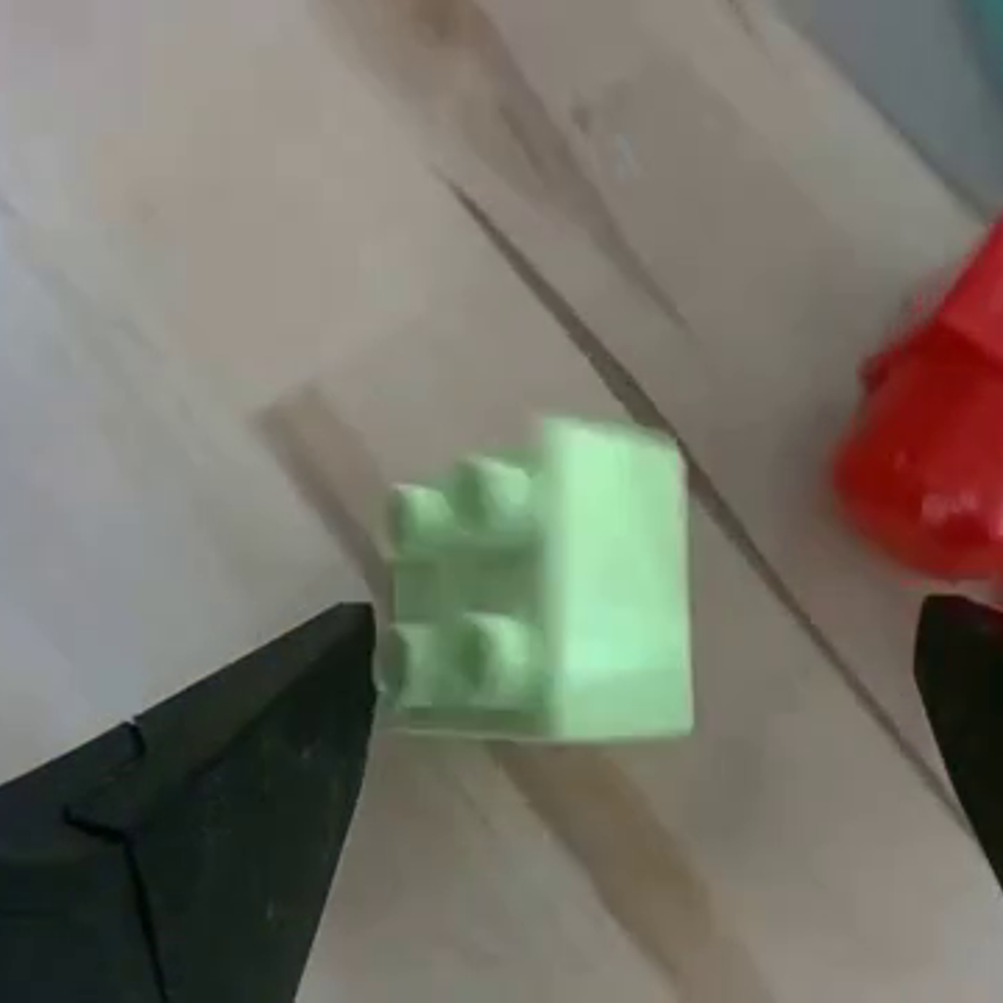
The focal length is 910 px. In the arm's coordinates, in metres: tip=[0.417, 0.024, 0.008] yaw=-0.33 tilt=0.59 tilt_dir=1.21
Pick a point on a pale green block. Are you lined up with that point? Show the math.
Pale green block: pixel (536, 650)
Where the gripper would land: (673, 650)
Error right in the picture ~ -0.015 m
Error up in the picture ~ -0.001 m
Picture right, in the arm's axes = (cos(yaw), sin(yaw)) = (cos(-0.33), sin(-0.33)) = (0.946, -0.324)
Picture up, in the arm's axes = (-sin(yaw), cos(yaw)) = (0.324, 0.946)
Move = error right * picture right + error up * picture up = -0.015 * (0.946, -0.324) + (-0.001) * (0.324, 0.946) = (-0.015, 0.004) m
New position = tip + move = (0.417, 0.024) + (-0.015, 0.004) = (0.402, 0.028) m
Distance to move = sqrt((-0.015)**2 + 0.004**2) = 0.016 m
Lined up (within 0.02 m)? 0.016 < 0.02, so yes
